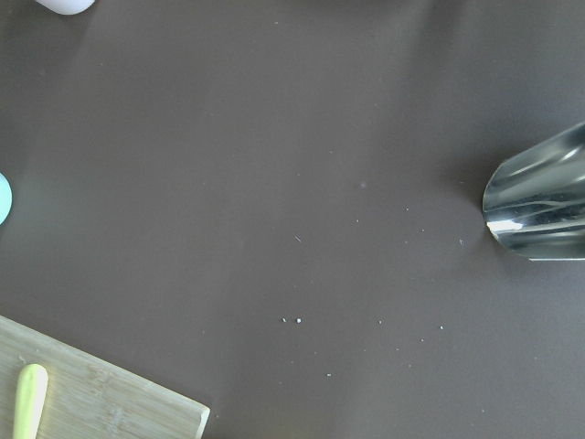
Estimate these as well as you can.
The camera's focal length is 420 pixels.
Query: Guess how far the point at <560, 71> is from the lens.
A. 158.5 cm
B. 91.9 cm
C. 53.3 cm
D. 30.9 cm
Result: D
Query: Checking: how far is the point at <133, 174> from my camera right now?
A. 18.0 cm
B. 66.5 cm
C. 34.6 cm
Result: C
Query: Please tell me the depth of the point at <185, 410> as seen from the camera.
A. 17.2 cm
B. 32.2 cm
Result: B
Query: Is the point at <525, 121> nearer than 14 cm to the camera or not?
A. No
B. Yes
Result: A
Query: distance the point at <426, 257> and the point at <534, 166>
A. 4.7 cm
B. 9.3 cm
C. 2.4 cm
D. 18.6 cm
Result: B
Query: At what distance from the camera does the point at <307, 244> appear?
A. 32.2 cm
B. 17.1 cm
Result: A
